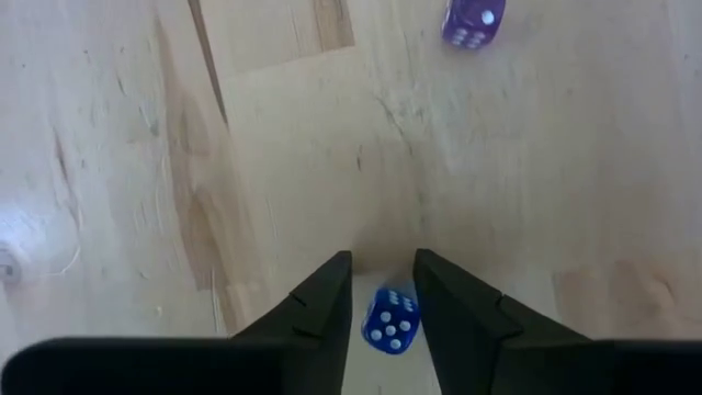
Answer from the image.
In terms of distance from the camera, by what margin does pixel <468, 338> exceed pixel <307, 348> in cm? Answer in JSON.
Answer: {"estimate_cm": 2.3}
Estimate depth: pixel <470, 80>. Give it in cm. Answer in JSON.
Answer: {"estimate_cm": 10.5}
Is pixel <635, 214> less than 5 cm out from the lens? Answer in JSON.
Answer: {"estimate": false}
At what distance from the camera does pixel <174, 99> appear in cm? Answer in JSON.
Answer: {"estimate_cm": 11.0}
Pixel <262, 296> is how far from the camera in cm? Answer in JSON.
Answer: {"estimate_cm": 11.4}
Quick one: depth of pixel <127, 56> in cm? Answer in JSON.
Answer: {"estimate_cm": 11.0}
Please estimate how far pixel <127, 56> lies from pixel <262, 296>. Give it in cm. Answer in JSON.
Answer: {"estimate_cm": 8.6}
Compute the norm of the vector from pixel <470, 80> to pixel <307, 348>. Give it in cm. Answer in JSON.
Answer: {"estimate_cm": 9.0}
